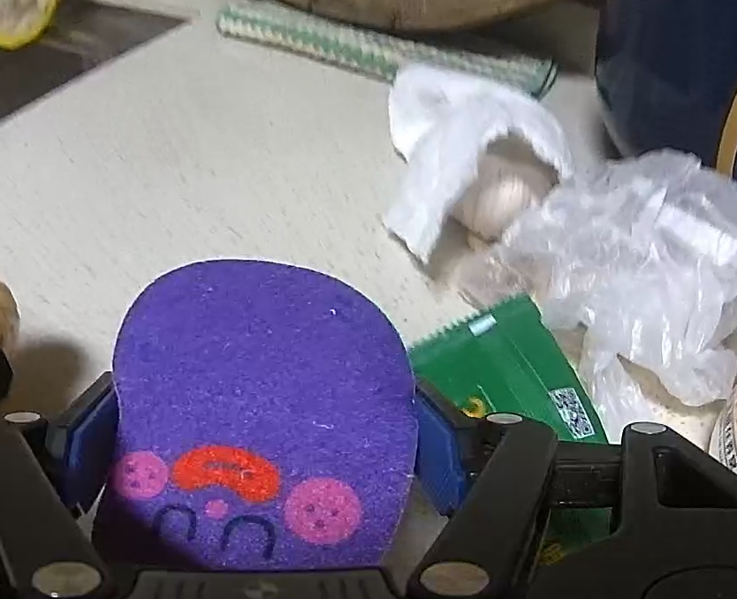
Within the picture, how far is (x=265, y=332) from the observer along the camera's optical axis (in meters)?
0.135

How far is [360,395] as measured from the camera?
12.6cm

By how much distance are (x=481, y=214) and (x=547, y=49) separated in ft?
0.893

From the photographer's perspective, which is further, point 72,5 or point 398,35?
point 72,5

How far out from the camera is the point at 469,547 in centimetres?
6.8

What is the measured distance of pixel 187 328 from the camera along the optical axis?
5.18 inches

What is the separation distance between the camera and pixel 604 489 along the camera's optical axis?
92 millimetres

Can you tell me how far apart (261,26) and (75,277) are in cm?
26.6

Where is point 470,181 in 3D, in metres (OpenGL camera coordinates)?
(0.041, 0.045, -0.255)

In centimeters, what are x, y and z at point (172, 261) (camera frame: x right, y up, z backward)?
(-7.9, 1.5, -26.0)

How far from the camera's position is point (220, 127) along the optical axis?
1.129ft

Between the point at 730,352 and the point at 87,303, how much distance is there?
0.806 feet

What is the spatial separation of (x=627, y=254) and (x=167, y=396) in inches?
6.68

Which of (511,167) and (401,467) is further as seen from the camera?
(511,167)

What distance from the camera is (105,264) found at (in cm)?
25.3

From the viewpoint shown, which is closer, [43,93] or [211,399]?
[211,399]

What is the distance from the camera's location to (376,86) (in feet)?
1.333

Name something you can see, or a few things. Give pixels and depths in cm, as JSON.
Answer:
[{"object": "green wrapper", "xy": [509, 367], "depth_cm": 21.6}, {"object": "purple sponge", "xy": [262, 411], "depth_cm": 12.1}, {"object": "crumpled plastic bags", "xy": [633, 243], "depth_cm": 22.5}]
